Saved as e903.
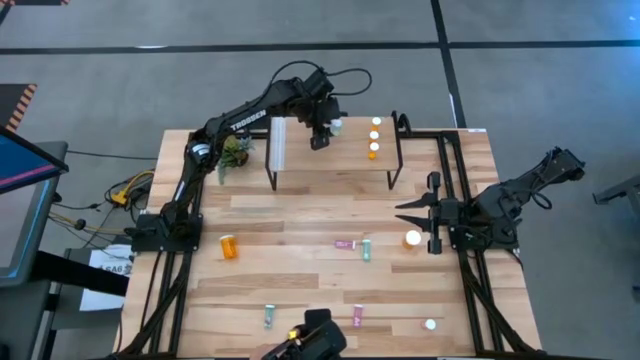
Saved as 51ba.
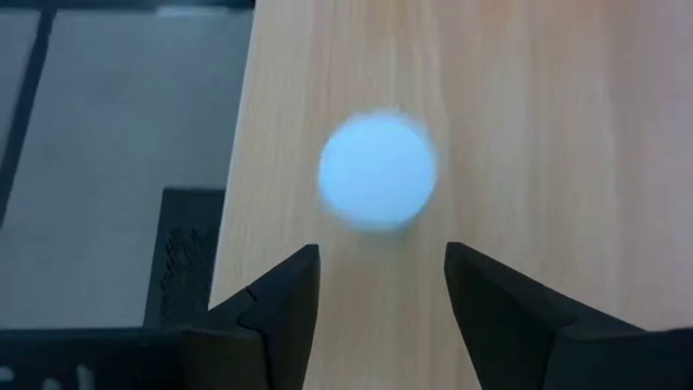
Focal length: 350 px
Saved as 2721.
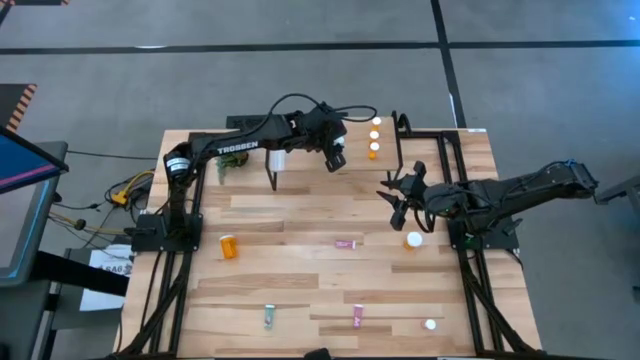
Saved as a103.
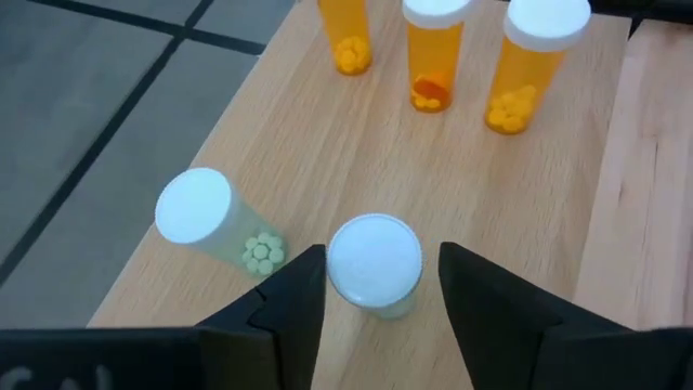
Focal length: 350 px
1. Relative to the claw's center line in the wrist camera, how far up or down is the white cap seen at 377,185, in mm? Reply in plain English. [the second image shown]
The up/down move of the end effector in its own frame that lines it up with the white cap seen at 377,185 is 33 mm up.
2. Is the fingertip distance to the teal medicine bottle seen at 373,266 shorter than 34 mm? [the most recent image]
yes
